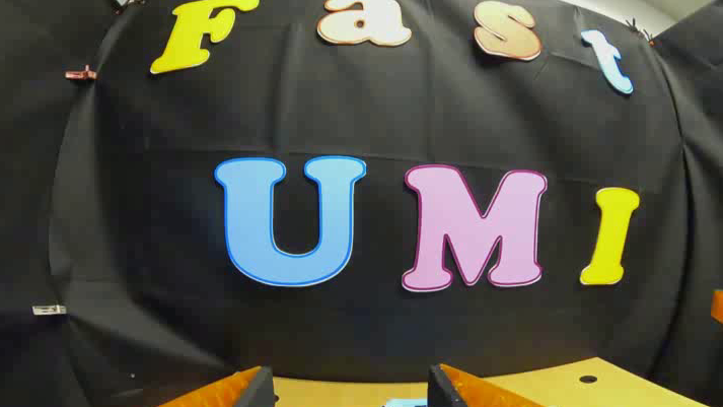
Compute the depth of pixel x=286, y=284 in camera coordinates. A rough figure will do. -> 665 millimeters.
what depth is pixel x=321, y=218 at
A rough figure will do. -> 673 millimeters.
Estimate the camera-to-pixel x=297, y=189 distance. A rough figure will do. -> 675 millimeters.
